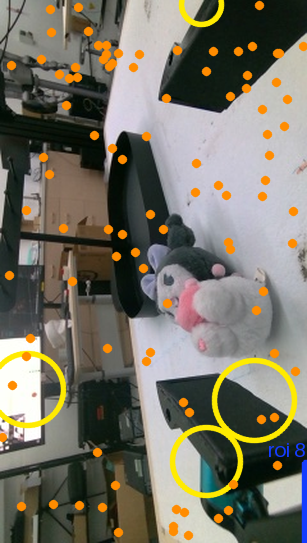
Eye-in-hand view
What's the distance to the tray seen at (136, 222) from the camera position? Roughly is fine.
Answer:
It's roughly 17 inches from the lens.
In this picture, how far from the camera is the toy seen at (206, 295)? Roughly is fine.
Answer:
Maybe 6 inches.
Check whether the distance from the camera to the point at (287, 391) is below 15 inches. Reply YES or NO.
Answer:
YES
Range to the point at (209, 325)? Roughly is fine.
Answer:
It's roughly 6 inches from the lens.
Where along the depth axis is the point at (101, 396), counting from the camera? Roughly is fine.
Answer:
Depth: 99 inches.
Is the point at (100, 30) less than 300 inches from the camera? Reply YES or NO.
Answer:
YES
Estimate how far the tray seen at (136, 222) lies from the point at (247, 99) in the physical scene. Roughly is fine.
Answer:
Just about 10 inches.
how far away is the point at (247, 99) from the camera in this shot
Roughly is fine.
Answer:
8 inches.
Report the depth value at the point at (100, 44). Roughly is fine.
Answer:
Roughly 156 inches from the viewpoint.
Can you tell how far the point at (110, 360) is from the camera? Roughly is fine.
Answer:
Its depth is about 75 inches.
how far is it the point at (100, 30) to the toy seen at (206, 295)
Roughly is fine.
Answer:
My estimate is 206 inches.
